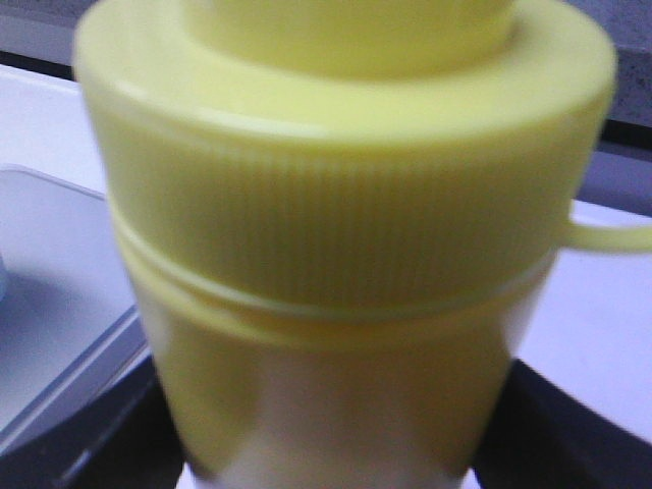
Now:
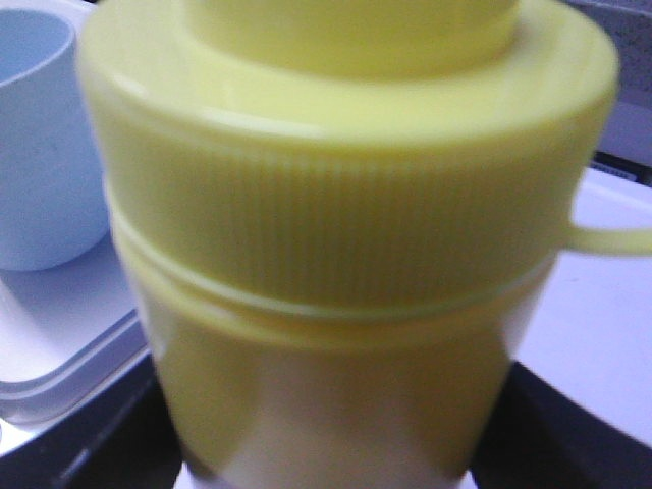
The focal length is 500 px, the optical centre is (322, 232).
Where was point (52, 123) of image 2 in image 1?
out of view
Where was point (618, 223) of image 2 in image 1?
hidden
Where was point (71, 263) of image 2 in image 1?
out of view
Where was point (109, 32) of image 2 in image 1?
moved
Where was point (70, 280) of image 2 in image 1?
out of view
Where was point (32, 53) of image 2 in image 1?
out of view
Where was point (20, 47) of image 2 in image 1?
out of view
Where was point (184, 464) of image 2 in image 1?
on the gripper
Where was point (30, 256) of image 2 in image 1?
out of view
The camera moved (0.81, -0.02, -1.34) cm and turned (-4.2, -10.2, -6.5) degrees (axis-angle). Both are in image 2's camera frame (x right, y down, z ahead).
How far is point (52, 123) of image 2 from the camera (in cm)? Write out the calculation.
Same point in image 1: out of view, so can't triangulate
Estimated depth ≈ 16.9 cm
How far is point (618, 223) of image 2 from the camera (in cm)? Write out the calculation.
Same point in image 1: hidden, so can't triangulate
Estimated depth ≈ 28.0 cm
